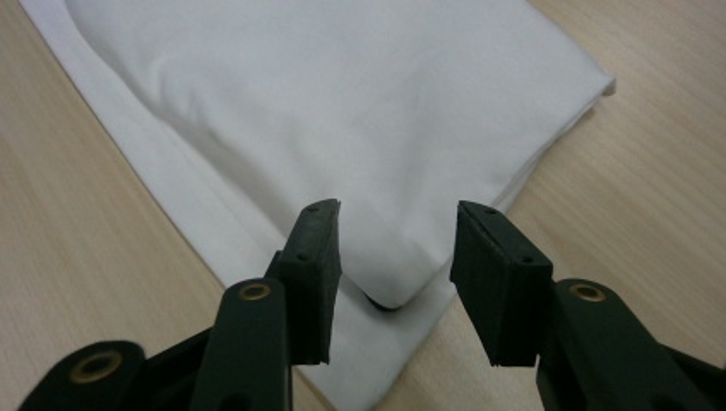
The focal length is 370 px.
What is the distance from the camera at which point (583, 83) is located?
18.0 cm

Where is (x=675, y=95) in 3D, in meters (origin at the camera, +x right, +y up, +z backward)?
(0.155, 0.055, -0.183)

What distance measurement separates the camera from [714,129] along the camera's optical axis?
17.5cm

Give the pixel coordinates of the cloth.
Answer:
[343,103]

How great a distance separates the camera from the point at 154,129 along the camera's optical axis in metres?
0.151

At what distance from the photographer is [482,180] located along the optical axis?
153 mm

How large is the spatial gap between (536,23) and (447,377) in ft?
0.596

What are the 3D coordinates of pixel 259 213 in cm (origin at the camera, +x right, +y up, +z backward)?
(-3.9, -0.3, -14.0)

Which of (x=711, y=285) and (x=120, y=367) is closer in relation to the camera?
(x=120, y=367)

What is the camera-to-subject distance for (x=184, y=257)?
0.131 meters

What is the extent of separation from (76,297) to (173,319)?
34 millimetres

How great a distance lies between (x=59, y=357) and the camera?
0.116 meters

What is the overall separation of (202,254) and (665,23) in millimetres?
262

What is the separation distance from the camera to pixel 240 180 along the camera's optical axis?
0.145m

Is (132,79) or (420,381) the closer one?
(420,381)

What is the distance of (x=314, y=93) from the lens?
165 millimetres

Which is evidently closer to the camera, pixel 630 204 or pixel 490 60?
pixel 630 204

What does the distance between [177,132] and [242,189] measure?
3.9cm
